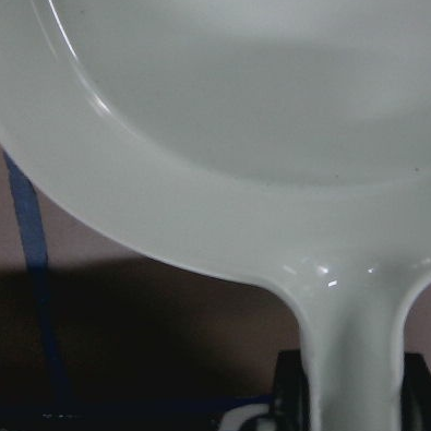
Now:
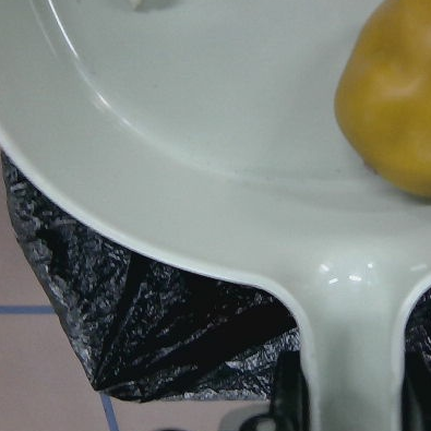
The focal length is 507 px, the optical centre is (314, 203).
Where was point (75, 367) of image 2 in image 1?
out of view
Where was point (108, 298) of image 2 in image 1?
out of view
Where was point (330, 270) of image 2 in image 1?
moved
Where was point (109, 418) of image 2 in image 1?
out of view
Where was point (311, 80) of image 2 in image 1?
out of view
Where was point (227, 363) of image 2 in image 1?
out of view
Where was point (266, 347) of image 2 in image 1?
out of view
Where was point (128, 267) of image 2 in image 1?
out of view
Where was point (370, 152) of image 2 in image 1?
out of view
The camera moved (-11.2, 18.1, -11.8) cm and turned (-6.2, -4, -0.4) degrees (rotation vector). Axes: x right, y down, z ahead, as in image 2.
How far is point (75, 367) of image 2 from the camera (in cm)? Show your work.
In image 1: out of view, so can't triangulate
Depth by eye ≈ 53.0 cm
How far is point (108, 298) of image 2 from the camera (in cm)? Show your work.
In image 1: out of view, so can't triangulate
Depth by eye ≈ 36.1 cm
